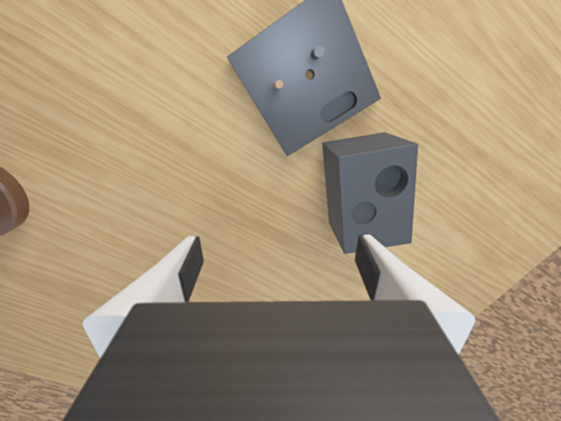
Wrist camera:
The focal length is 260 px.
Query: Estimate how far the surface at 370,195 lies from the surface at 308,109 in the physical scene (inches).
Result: 4
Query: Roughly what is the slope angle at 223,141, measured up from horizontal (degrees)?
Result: 0
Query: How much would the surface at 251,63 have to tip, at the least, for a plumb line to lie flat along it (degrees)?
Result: 90
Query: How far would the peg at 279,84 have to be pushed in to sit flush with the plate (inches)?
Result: 2
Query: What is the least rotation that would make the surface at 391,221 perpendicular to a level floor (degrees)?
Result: 90
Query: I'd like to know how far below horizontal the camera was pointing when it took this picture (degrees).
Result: 65
